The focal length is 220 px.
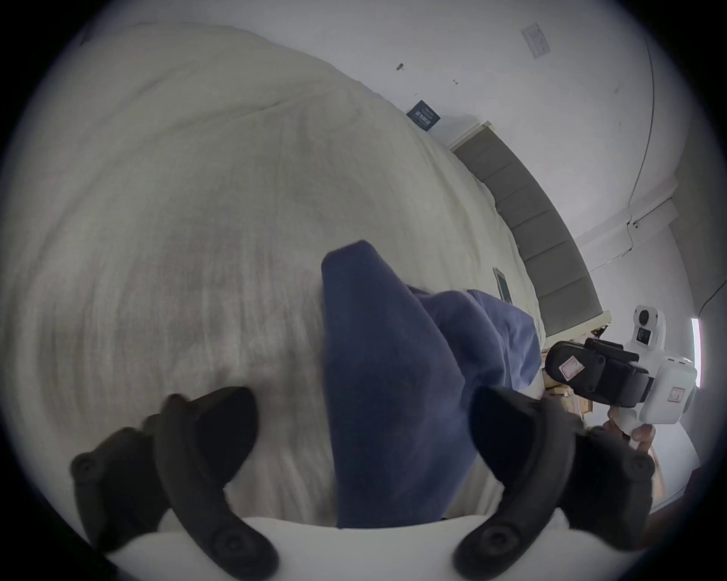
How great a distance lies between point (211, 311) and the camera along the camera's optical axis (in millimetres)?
87

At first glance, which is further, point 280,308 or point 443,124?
point 443,124

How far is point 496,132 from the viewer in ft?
3.227

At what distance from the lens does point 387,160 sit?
295 mm

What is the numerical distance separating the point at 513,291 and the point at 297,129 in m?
0.673

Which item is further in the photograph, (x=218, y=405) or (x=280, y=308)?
(x=280, y=308)

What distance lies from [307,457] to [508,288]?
631mm

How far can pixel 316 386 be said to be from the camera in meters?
0.110

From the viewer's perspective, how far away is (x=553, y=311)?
0.631m

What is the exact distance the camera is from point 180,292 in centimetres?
7.9

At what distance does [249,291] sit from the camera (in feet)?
0.342

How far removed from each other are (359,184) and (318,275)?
0.131 meters

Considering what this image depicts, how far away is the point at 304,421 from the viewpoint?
0.316 feet

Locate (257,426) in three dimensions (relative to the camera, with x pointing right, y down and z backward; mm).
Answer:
(-49, 63, -80)

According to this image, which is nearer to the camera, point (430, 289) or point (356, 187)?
point (356, 187)

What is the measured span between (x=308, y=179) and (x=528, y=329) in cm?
39.0

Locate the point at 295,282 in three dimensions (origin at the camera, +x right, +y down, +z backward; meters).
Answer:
(-0.041, -0.005, -0.126)

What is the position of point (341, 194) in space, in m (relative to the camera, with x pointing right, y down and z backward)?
(-0.021, -0.091, -0.188)

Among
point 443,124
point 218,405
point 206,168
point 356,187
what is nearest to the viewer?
point 218,405

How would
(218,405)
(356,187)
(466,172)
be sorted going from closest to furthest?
(218,405) < (356,187) < (466,172)

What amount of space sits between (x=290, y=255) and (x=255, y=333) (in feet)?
0.178

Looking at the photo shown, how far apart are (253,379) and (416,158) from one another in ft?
1.628

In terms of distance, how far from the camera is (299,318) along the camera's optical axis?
0.119m
